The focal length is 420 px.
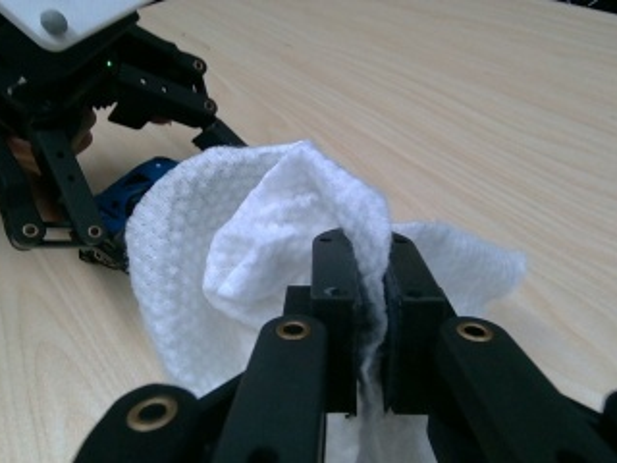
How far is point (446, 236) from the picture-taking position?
0.421 ft

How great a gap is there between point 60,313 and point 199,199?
0.129m

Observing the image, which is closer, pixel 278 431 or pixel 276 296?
pixel 278 431

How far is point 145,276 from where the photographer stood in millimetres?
114

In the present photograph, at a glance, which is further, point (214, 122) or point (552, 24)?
point (552, 24)

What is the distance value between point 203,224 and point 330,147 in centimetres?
16.9

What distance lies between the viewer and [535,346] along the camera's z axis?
0.564ft

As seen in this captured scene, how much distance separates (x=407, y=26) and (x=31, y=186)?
367 millimetres

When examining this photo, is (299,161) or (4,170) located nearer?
(299,161)

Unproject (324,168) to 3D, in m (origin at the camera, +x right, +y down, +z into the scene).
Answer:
(0.005, -0.017, 0.116)

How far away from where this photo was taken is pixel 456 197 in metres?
0.236

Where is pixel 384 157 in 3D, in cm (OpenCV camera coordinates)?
(4.9, -4.8, 26.7)

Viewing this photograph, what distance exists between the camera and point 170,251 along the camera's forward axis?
115 millimetres

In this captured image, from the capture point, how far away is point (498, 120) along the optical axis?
0.285 m

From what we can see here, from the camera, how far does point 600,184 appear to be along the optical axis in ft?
0.770

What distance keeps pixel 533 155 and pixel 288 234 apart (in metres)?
0.206

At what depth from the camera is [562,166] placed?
24.8 cm

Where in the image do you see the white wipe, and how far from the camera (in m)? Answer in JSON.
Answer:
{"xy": [228, 222], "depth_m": 0.125}
